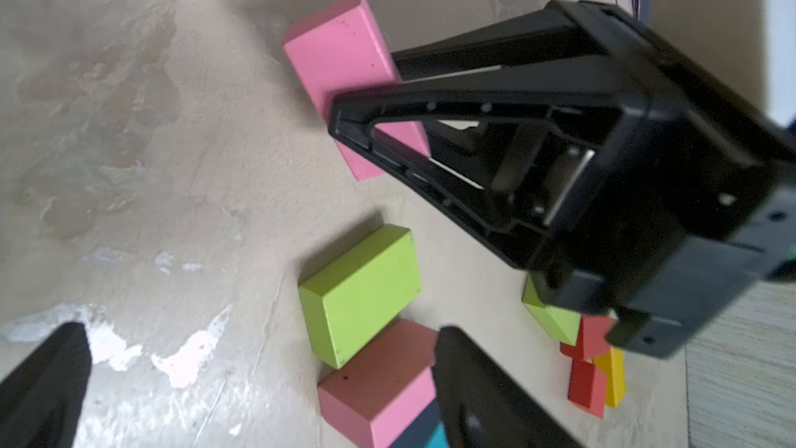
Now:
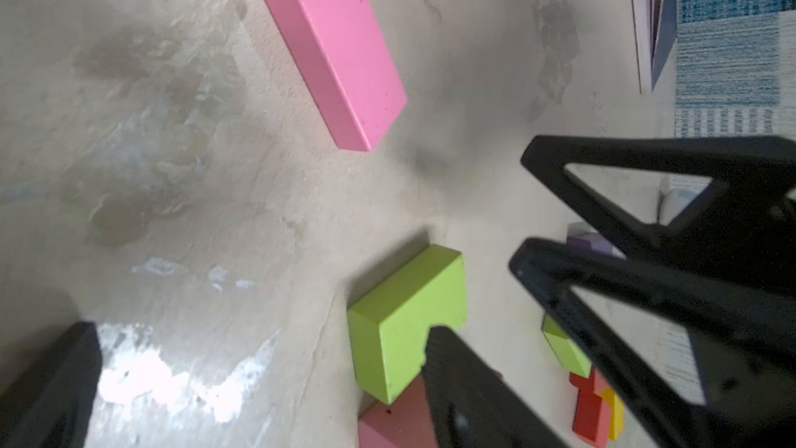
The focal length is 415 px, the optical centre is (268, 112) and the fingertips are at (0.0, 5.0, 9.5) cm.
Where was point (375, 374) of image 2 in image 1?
[325, 343]
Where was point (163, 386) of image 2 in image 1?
[119, 356]
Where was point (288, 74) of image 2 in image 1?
[221, 81]
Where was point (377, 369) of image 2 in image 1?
[325, 337]
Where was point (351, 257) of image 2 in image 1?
[299, 240]
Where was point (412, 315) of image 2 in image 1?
[361, 289]
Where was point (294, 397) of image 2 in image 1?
[248, 365]
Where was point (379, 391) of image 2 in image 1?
[329, 357]
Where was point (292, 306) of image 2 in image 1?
[241, 285]
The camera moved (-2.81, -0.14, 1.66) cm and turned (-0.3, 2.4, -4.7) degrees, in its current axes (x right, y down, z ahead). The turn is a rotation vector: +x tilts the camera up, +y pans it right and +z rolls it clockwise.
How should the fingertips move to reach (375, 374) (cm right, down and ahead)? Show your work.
In image 1: (325, 343)
Lens distortion: small
Without the rotation = (325, 343) rotated by (0.3, -2.4, 4.7) degrees = (288, 342)
Shift in x = 288 - 375 = -87 px
Pixels from centre = 288 - 268 = 20 px
Depth = (focal length * move right - pixels from centre * move ahead) / shift = (415 * (-2.81) - 20 * 1.66) / (-87) = (-1166.15 - 33.2) / (-87) = -1199.35 / (-87) = 13.8 cm
Right of the camera: about 3.6 cm
Down from the camera: about 8.2 cm
Offset = (right, down, depth) - fingertips = (3.6, 8.2, 13.8) - (0.0, 5.0, 9.5) = (3.6, 3.2, 4.3) cm
Between the fingers? no
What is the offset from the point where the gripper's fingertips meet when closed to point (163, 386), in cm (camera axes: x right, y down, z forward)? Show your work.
In image 1: (119, 356)
Lens distortion: small
Without the rotation = (119, 356) rotated by (0.3, -2.4, 4.7) degrees = (80, 343)
Shift in x = 80 - 163 = -83 px
Pixels from centre = 80 - 268 = -188 px
Depth = (focal length * move right - pixels from centre * move ahead) / shift = (415 * (-2.81) - (-188) * 1.66) / (-83) = (-1166.15 - (-312.08)) / (-83) = -854.07 / (-83) = 10.3 cm
Right of the camera: about -2.6 cm
Down from the camera: about 6.4 cm
Offset = (right, down, depth) - fingertips = (-2.6, 6.4, 10.3) - (0.0, 5.0, 9.5) = (-2.6, 1.4, 0.8) cm
Between the fingers? maybe
